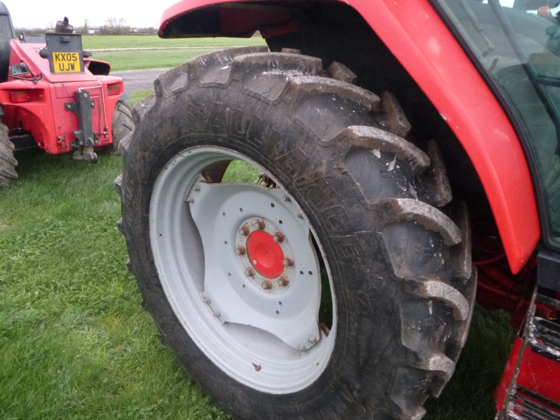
Question: Can u tell how long the red wheel hub cap @ (265, 254) is
Answer: I'd put the red wheel hub cap @ (265, 254) at 0.6 feet.

Question: Can you measure the red wheel hub cap @ (265, 254) to the grey steel wheel rim @ (223, 280)?
Answer: Roughly 0.7 feet.

Question: how far away is the grey steel wheel rim @ (223, 280) from the camera in this shot
Answer: The camera is 9.7 feet from the grey steel wheel rim @ (223, 280).

